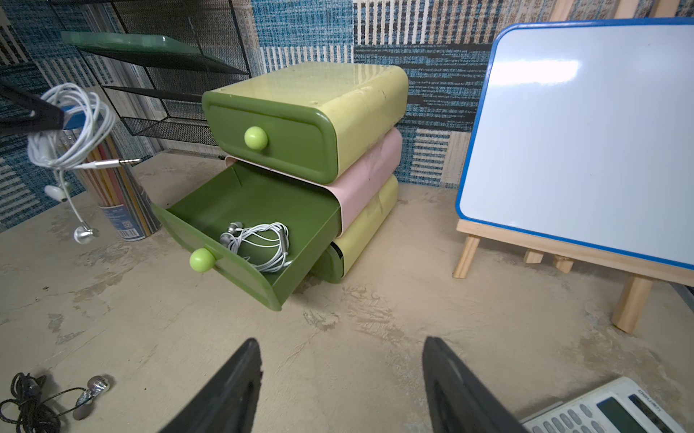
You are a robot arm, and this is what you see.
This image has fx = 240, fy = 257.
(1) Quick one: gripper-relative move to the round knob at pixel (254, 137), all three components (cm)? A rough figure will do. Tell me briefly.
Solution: Approximately 10 centimeters left, 4 centimeters up and 21 centimeters forward.
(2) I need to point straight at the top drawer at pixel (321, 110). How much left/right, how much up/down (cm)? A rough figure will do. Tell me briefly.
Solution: 2 centimeters left and 7 centimeters up should do it.
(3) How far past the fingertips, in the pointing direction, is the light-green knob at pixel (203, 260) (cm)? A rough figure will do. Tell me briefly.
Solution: 14 centimeters ahead.
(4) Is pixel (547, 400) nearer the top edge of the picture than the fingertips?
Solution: No.
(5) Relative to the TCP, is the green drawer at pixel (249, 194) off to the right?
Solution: No.
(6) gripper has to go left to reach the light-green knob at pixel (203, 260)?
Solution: Yes.
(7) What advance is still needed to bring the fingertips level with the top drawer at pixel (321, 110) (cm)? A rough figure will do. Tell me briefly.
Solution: That'd be 17 centimeters.
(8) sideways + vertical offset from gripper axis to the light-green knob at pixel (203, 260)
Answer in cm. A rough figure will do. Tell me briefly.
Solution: Move the gripper 14 centimeters left and 6 centimeters down.
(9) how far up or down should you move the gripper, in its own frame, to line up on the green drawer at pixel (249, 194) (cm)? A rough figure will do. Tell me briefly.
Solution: It's 6 centimeters down.
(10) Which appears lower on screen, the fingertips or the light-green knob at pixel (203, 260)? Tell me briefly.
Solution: The fingertips are lower in the picture.
